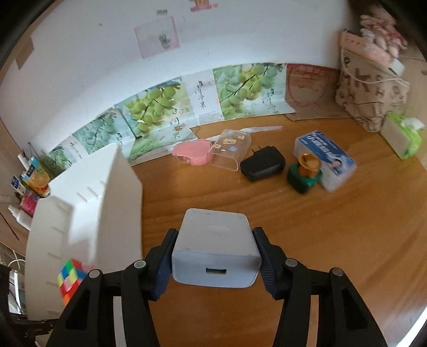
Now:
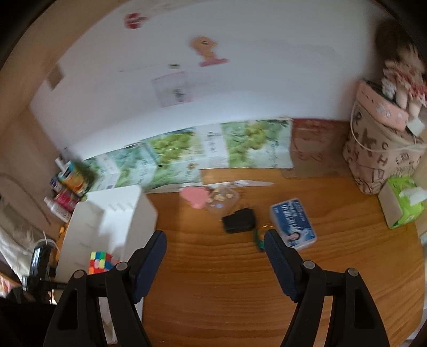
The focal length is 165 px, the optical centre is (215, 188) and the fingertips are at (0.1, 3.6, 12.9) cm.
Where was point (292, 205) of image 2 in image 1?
[317, 136]
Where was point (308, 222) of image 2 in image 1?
[341, 149]
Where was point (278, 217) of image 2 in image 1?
[310, 148]
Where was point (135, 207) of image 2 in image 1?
[111, 174]
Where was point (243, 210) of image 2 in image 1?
[265, 148]
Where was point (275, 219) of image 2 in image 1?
[307, 150]
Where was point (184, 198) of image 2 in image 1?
[178, 156]
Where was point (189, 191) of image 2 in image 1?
[184, 147]
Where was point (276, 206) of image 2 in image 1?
[302, 138]
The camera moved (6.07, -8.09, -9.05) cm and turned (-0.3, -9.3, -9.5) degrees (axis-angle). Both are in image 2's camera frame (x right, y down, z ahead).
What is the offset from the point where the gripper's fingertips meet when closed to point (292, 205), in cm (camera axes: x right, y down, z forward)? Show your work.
Same point in image 1: (317, 136)
Lens distortion: too large to triangulate
Depth by eye ≈ 26.8 cm
Right of the camera ≈ 13.4 cm
Down from the camera ≈ 3.0 cm
Offset = (right, down, depth) - fingertips = (13.4, 3.0, 26.8) - (0.1, 3.6, 12.9) = (13.3, -0.6, 13.9) cm
If I closed now, would that point be between the fingertips? no
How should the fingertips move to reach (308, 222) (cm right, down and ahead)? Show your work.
Same point in image 1: (341, 149)
Lens distortion: too large to triangulate
Depth by eye ≈ 24.1 cm
Right of the camera ≈ 15.5 cm
Down from the camera ≈ 5.7 cm
Offset = (right, down, depth) - fingertips = (15.5, 5.7, 24.1) - (0.1, 3.6, 12.9) = (15.4, 2.1, 11.2) cm
If I closed now, would that point be between the fingertips? no
